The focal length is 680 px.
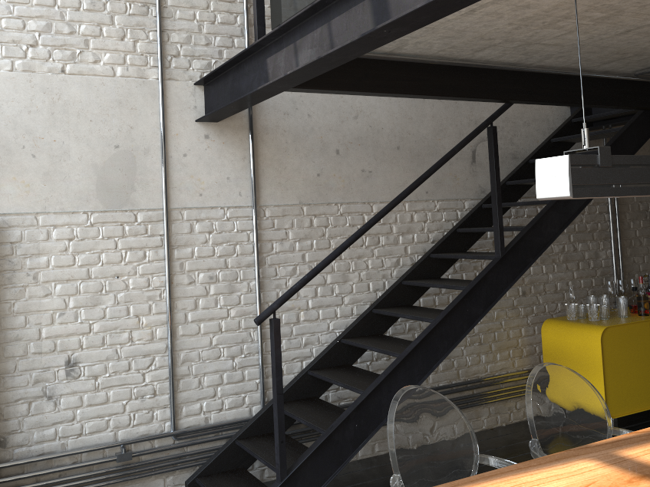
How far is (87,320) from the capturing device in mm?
3854

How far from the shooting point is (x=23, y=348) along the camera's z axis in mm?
3693

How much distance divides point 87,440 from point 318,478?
1334 millimetres

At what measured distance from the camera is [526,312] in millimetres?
5423

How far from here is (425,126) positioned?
16.3ft

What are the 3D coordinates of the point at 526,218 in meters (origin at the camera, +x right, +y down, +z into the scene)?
(1.60, -0.20, 5.44)

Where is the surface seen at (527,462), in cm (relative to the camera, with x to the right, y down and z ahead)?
(70, 75, 243)

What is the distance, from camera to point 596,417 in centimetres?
292

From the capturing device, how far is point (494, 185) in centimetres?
407

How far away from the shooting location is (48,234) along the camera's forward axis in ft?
12.3

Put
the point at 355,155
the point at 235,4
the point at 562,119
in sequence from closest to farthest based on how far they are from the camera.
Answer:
the point at 235,4, the point at 355,155, the point at 562,119

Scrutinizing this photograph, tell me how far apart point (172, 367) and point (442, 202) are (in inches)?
89.5

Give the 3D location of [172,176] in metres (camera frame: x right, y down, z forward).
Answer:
(-0.92, -0.40, 4.07)

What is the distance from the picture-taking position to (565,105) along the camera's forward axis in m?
4.30

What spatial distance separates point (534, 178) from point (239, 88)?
2600 millimetres

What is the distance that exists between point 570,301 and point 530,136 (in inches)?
52.5

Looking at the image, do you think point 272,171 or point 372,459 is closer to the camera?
point 272,171

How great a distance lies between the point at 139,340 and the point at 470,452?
2.12 meters

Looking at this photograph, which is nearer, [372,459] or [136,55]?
[136,55]

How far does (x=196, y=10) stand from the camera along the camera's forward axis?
13.6 feet

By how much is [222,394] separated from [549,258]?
2890 millimetres

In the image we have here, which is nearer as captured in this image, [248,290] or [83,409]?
[83,409]

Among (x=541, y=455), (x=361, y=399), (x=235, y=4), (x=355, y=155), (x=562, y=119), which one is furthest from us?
(x=562, y=119)
